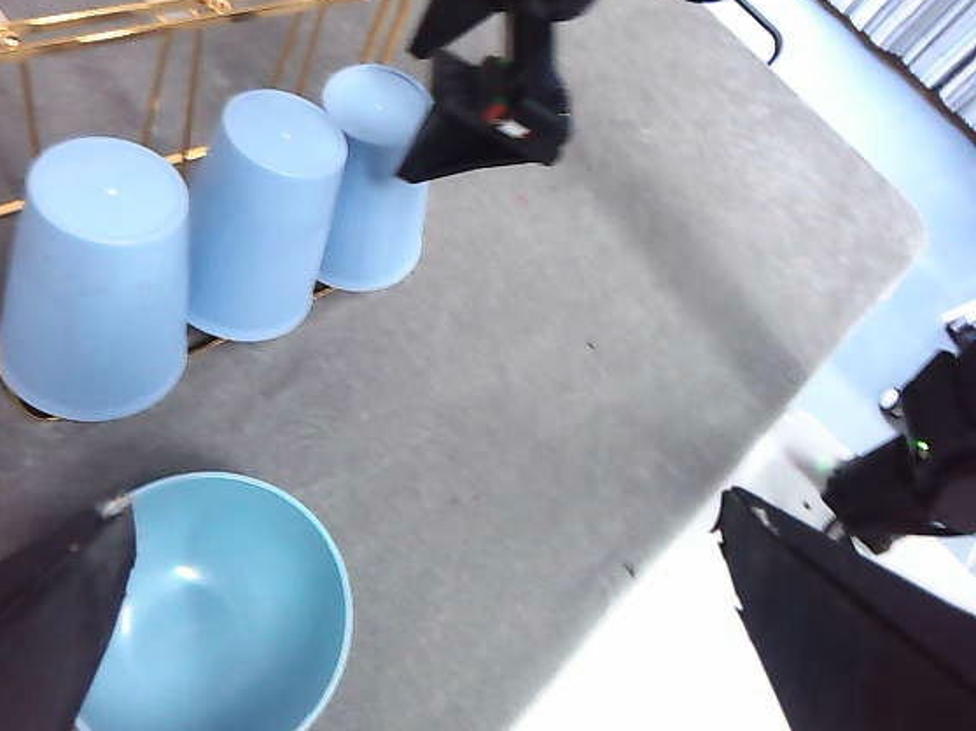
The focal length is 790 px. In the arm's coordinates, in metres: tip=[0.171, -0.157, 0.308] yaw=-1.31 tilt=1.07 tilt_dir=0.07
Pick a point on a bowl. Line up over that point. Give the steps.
Bowl: pixel (228, 649)
Where the gripper would land: below the picture
Error right in the picture ≈ -0.004 m
Error up in the picture ≈ 0.061 m
Picture right, in the arm's axes = (cos(yaw), sin(yaw)) = (cos(-1.31), sin(-1.31)) = (0.258, -0.966)
Picture up, in the arm's axes = (-sin(yaw), cos(yaw)) = (0.966, 0.258)
Move = error right · picture right + error up · picture up = -0.004 · (0.258, -0.966) + 0.061 · (0.966, 0.258) = (0.058, 0.020) m
New position = tip + move = (0.171, -0.157) + (0.058, 0.020) = (0.229, -0.137) m
Length of the move = √(0.058² + 0.020²) = 0.061 m
Lined up to begin with (within 0.02 m)? 0.061 ≥ 0.02, so no
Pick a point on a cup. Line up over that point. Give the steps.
Cup: pixel (91, 329)
Where the gripper would land: below the picture
Error right in the picture ≈ -0.086 m
Error up in the picture ≈ 0.145 m
Picture right, in the arm's axes = (cos(yaw), sin(yaw)) = (cos(-1.31), sin(-1.31)) = (0.258, -0.966)
Picture up, in the arm's axes = (-sin(yaw), cos(yaw)) = (0.966, 0.258)
Move = error right · picture right + error up · picture up = -0.086 · (0.258, -0.966) + 0.145 · (0.966, 0.258) = (0.118, 0.120) m
New position = tip + move = (0.171, -0.157) + (0.118, 0.120) = (0.289, -0.037) m
Length of the move = √(0.118² + 0.120²) = 0.168 m
Lined up to begin with (within 0.02 m)? 0.168 ≥ 0.02, so no
